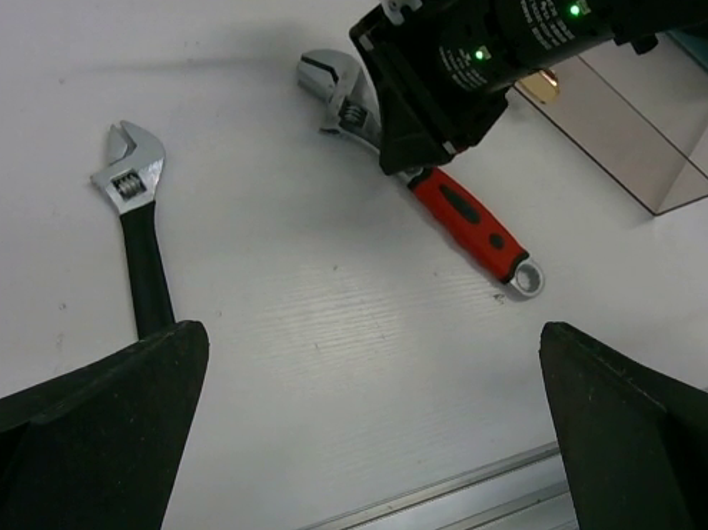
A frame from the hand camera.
Q1. Which sits in front relative to the camera, the point at (9, 219) or the point at (285, 53)?
A1. The point at (9, 219).

Q2. Which is nearer in depth, the point at (77, 265) or the point at (36, 526)?
A2. The point at (36, 526).

Q3. Looking at this photo, what's the depth of the point at (517, 133)?
A3. 460 millimeters.

Q4. Please report the distance between the lens and the point at (518, 279).
A4. 428 millimeters.

Q5. Find the depth of the point at (531, 370).
A5. 413 millimeters.

Q6. Distance from the point at (285, 53) to the point at (517, 133)?
A6. 197 millimeters.

Q7. Distance, the point at (531, 370) to the point at (77, 265)?
A7. 321 millimeters.

